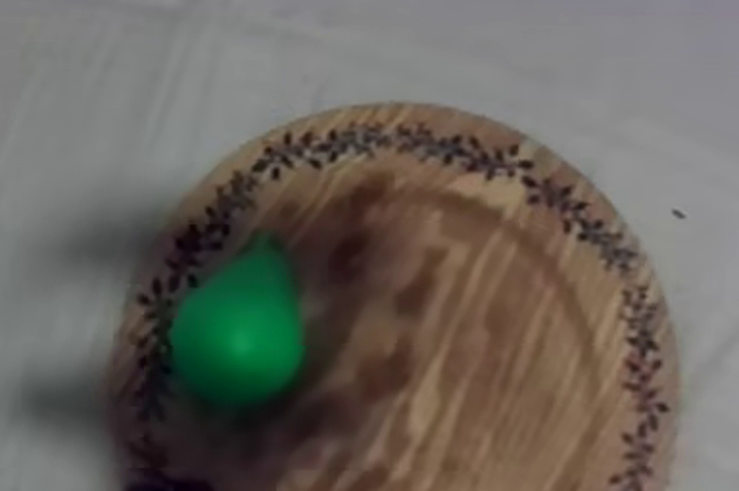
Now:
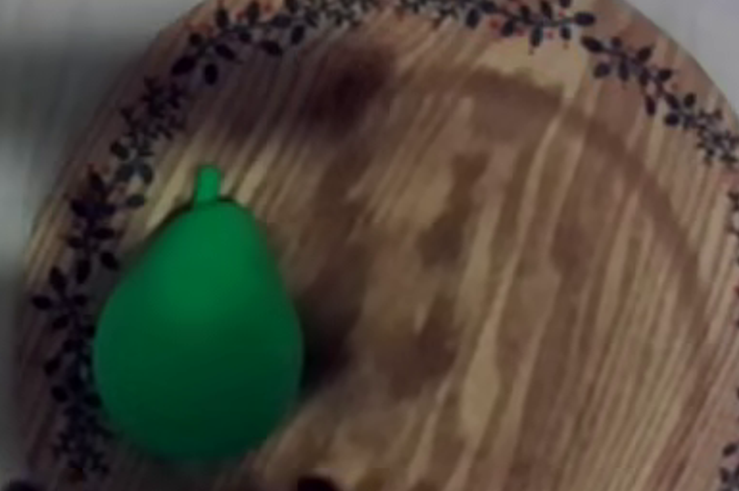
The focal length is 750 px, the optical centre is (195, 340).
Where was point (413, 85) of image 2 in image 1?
[403, 197]
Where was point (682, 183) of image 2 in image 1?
[586, 281]
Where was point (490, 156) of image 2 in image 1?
[450, 249]
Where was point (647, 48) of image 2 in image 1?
[569, 187]
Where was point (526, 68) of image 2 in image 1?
[481, 194]
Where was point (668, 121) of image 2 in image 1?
[580, 238]
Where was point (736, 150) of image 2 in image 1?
[631, 262]
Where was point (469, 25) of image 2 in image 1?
[445, 163]
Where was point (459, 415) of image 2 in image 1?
[409, 419]
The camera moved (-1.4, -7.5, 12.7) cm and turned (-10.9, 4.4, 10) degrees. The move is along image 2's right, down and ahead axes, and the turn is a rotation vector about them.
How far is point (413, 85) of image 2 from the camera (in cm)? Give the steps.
Same point in image 1: (403, 197)
Lens distortion: too large to triangulate
Estimated depth: about 23.9 cm
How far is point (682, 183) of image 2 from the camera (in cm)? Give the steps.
Same point in image 1: (586, 281)
Lens distortion: too large to triangulate
Estimated depth: about 23.0 cm
